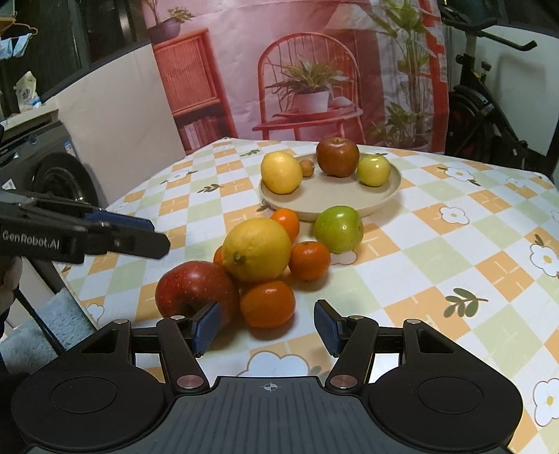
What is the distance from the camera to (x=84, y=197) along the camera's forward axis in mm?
1065

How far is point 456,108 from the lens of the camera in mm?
909

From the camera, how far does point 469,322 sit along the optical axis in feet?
0.504

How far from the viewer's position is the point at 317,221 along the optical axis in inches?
9.69

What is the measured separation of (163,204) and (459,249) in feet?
1.478

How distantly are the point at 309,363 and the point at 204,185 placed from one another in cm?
37.9

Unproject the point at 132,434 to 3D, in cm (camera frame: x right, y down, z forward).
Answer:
(-2.6, 3.7, 3.5)

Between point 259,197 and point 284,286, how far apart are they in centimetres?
21.1

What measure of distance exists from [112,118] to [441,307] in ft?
4.693

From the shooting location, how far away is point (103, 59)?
896 millimetres

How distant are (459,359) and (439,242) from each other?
0.718 feet

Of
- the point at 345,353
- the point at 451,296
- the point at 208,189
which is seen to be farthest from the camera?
the point at 208,189

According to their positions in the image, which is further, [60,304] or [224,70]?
[224,70]

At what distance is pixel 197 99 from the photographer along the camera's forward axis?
815mm

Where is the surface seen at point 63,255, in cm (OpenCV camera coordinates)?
(-10.2, 0.5, 10.1)

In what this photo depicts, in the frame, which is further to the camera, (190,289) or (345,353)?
(190,289)

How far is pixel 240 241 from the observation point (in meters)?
0.189

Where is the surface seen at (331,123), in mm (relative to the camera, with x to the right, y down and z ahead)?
(256, -487, 948)

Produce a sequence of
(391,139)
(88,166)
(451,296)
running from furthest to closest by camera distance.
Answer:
(88,166), (391,139), (451,296)

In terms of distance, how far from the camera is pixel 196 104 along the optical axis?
32.56 inches

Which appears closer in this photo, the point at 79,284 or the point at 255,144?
the point at 79,284

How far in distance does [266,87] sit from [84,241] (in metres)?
0.929

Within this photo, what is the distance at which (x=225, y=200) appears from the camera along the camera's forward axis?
0.397 m
